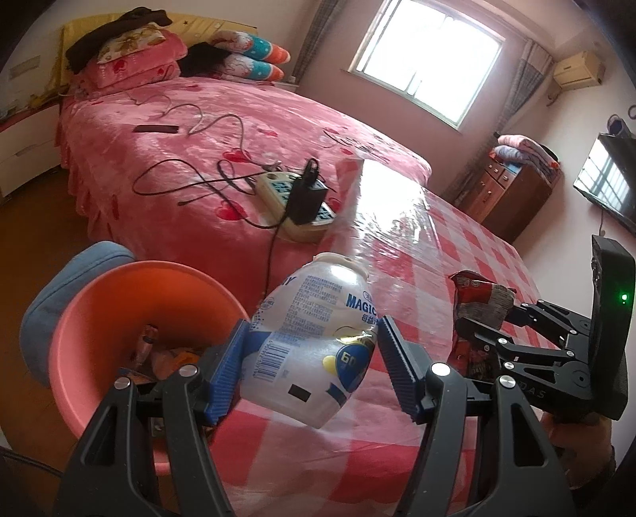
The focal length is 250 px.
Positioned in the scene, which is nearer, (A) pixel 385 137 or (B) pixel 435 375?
(B) pixel 435 375

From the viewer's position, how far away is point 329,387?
0.09 meters

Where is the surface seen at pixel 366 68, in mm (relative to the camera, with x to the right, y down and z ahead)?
(616, -2261, 2180)

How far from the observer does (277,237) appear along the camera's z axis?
0.36m

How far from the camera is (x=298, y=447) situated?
0.11 m

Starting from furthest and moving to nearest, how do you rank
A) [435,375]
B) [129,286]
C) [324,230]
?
[324,230], [129,286], [435,375]

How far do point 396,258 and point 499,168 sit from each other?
199.1 cm

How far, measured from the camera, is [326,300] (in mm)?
115

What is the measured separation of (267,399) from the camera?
8.3cm

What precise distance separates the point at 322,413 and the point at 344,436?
61 millimetres

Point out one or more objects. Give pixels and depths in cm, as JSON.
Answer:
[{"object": "orange bin", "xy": [119, 303], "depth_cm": 21.2}, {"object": "desk", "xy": [468, 255], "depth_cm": 38.6}]

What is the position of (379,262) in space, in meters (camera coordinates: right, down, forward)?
(0.072, 0.003, 0.262)

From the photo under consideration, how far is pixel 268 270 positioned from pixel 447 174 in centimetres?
269.0

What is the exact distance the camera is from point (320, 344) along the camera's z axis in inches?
3.94

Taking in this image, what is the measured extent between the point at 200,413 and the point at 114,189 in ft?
1.80

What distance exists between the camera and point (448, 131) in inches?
81.66

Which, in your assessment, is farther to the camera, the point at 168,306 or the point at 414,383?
the point at 168,306

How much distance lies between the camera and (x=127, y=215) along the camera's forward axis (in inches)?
14.36
